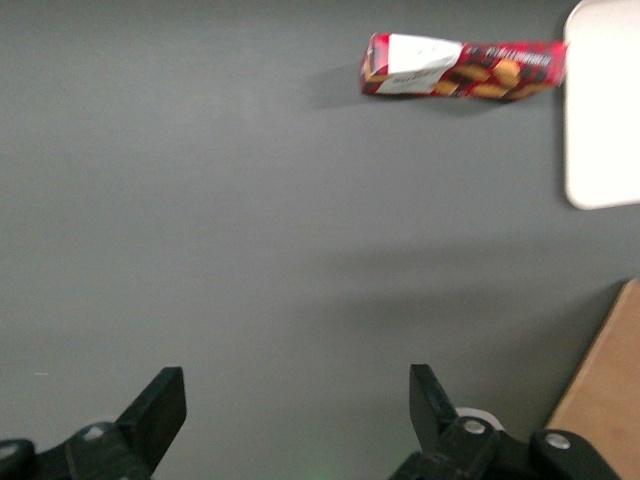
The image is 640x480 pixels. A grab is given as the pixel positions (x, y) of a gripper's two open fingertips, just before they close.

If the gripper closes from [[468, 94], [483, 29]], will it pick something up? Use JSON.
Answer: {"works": true}

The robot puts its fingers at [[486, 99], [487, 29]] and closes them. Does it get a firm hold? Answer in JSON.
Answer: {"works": true}

